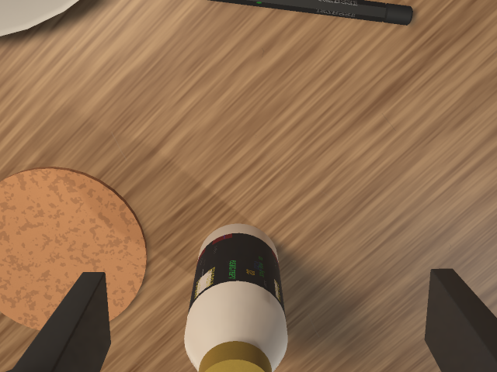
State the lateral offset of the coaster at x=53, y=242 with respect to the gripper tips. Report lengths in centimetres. left 11.5 centimetres
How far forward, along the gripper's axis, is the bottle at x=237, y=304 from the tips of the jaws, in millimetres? ~107 millimetres
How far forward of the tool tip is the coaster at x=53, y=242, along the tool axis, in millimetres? ~195 millimetres
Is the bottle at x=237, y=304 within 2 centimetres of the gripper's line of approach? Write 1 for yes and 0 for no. 0
